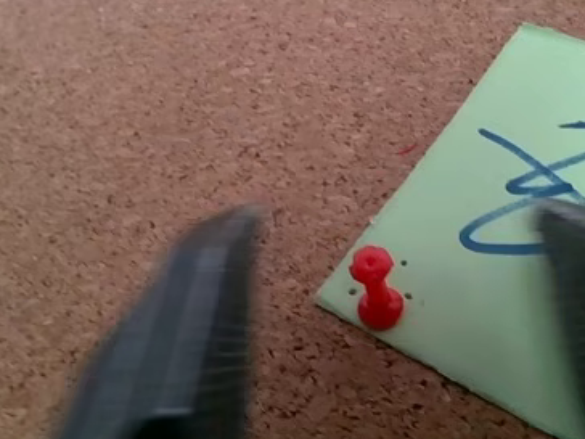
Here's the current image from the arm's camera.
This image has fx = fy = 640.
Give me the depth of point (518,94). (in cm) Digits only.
13.0
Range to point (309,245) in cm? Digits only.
11.6
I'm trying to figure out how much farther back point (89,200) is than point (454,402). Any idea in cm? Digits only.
4.1
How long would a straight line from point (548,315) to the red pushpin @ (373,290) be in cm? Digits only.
2.8
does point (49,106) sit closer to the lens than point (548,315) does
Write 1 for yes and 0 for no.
0
